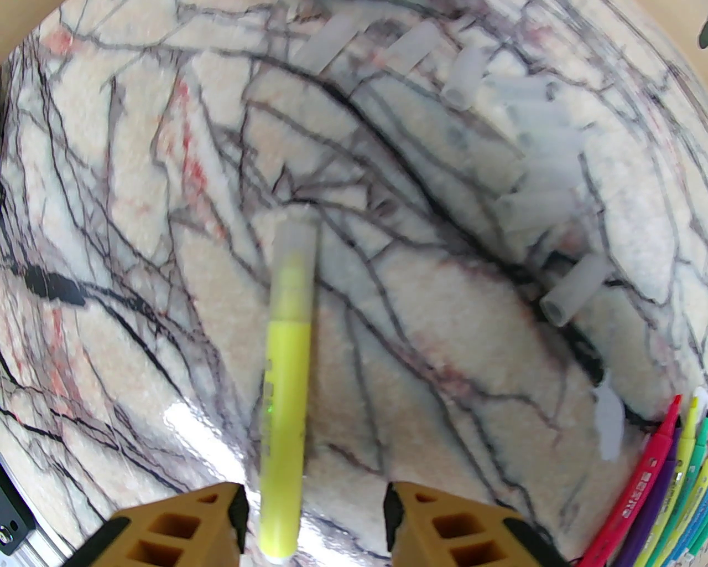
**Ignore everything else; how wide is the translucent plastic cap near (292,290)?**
0.6 inches

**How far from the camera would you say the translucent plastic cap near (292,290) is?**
5.2 inches

